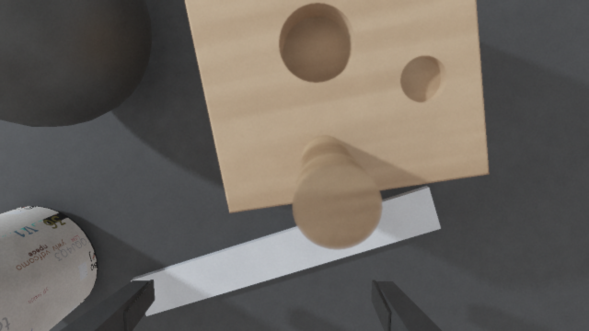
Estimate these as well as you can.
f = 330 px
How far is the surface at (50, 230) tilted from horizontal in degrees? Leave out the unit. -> 90
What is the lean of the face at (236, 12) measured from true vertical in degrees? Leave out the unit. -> 90
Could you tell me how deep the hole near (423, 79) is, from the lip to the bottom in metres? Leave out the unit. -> 0.004
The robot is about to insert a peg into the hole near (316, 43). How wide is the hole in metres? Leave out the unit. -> 0.018
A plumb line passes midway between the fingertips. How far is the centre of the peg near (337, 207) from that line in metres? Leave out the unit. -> 0.058
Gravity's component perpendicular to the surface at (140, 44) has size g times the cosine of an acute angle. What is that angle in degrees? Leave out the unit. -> 89
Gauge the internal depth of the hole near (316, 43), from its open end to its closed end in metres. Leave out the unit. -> 0.012
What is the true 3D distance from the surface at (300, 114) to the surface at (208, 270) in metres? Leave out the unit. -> 0.101
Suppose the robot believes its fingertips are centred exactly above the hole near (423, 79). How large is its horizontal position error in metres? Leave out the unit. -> 0.085
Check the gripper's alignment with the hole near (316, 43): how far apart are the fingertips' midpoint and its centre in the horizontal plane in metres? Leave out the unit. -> 0.083
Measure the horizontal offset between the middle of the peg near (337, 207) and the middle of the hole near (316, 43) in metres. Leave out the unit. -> 0.027
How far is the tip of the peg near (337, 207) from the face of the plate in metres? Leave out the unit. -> 0.042
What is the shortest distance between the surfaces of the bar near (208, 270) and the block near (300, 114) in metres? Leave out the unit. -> 0.018
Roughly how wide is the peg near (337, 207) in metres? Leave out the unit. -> 0.011
